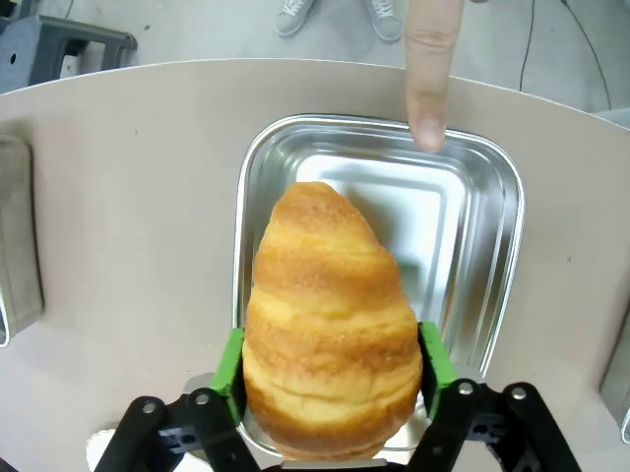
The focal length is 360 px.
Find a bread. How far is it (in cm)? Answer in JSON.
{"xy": [329, 324], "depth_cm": 9.9}
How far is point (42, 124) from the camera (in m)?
0.221
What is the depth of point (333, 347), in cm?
9.7
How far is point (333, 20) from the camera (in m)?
0.955
